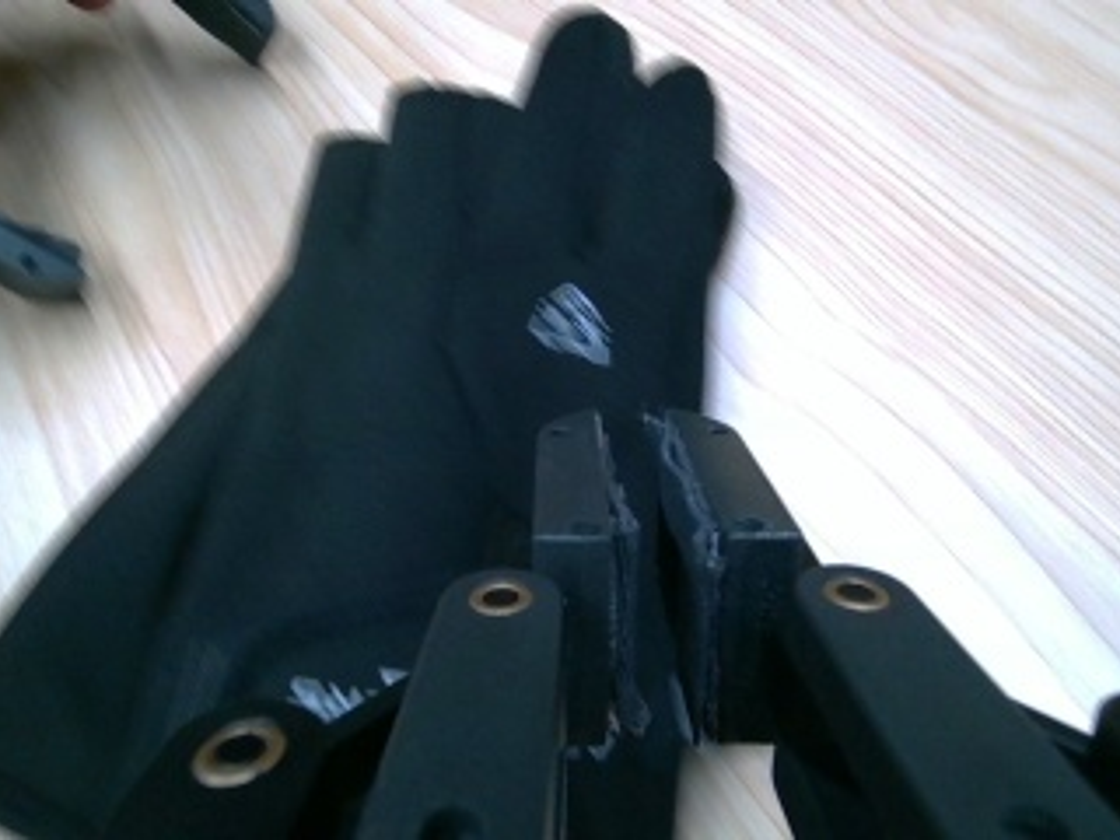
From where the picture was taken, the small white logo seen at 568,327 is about 17 cm away.
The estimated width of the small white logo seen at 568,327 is 2 cm.
